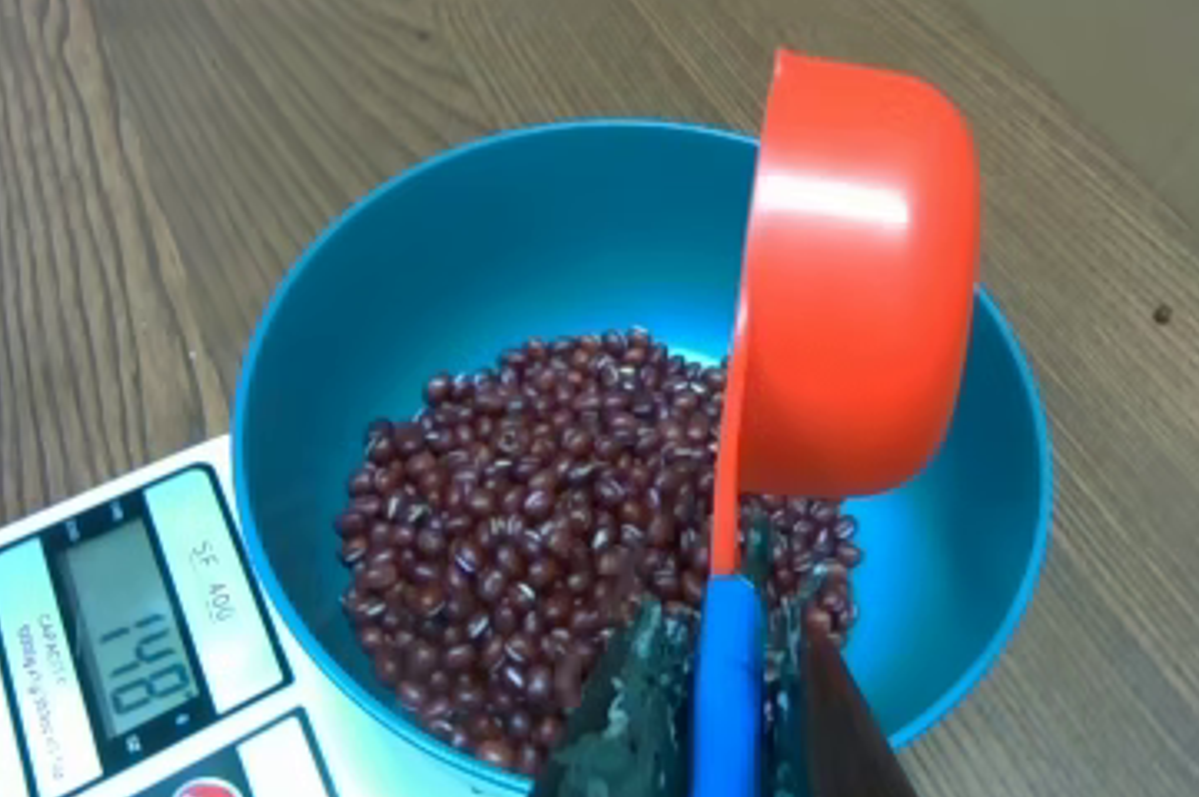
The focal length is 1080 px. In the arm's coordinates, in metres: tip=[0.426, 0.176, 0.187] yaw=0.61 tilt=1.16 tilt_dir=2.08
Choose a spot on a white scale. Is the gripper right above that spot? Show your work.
White scale: at (194, 772)
Going straight down, the gripper lands: below the image
Offset right in the image ≈ -0.087 m
Offset up in the image ≈ 0.040 m
Image right, in the arm's axes = (cos(yaw), sin(yaw)) = (cos(0.61), sin(0.61)) = (0.820, 0.573)
Image up, in the arm's axes = (-sin(yaw), cos(yaw)) = (-0.573, 0.820)
Move = offset right × image right + offset up × image up = -0.087 × (0.820, 0.573) + 0.040 × (-0.573, 0.820) = (-0.094, -0.017) m
Target = tip + move = (0.426, 0.176) + (-0.094, -0.017) = (0.332, 0.159) m
Distance to move = √((-0.094)² + (-0.017)²) = 0.096 m
Lined up (within 0.02 m)? 0.096 ≥ 0.02, so no
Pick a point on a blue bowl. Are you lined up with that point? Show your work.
Blue bowl: at (556, 230)
Going straight down, the gripper lands: below the image
Offset right in the image ≈ -0.027 m
Offset up in the image ≈ 0.167 m
Image right, in the arm's axes = (cos(yaw), sin(yaw)) = (cos(0.61), sin(0.61)) = (0.820, 0.573)
Image up, in the arm's axes = (-sin(yaw), cos(yaw)) = (-0.573, 0.820)
Move = offset right × image right + offset up × image up = -0.027 × (0.820, 0.573) + 0.167 × (-0.573, 0.820) = (-0.118, 0.121) m
Target = tip + move = (0.426, 0.176) + (-0.118, 0.121) = (0.308, 0.297) m
Distance to move = √((-0.118)² + 0.121²) = 0.169 m
Lined up (within 0.02 m)? 0.169 ≥ 0.02, so no
